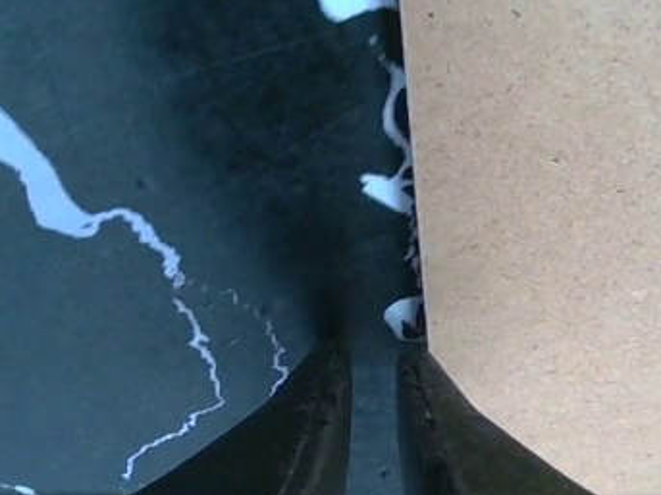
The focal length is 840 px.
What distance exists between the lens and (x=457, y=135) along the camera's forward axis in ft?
0.375

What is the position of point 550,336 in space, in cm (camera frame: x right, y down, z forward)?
(3.9, 1.6, 14.4)

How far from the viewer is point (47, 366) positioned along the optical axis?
0.145 m

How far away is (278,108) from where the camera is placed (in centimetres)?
11.1

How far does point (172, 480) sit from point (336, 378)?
0.041 metres

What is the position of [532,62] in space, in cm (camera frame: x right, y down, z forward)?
(2.6, -2.4, 10.7)

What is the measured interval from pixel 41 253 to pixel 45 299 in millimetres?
10

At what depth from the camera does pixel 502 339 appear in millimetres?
145

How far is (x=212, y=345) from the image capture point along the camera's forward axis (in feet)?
0.473

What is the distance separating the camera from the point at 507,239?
12.8 centimetres

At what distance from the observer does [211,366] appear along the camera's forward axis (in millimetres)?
148

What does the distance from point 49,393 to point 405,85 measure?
0.086 metres

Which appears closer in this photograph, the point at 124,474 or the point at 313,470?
the point at 313,470

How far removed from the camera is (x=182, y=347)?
0.144m

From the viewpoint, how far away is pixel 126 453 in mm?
166

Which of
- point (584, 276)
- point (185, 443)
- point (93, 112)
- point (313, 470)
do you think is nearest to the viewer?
point (313, 470)

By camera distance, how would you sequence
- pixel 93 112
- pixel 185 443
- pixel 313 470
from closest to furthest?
pixel 313 470, pixel 93 112, pixel 185 443

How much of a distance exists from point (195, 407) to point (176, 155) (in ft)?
0.194

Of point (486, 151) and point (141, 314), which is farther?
point (141, 314)

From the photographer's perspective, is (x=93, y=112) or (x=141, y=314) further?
(x=141, y=314)

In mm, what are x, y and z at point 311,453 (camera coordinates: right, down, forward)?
(-2, 23, 92)

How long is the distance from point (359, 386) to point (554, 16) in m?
0.079

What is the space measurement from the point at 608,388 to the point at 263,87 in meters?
0.091
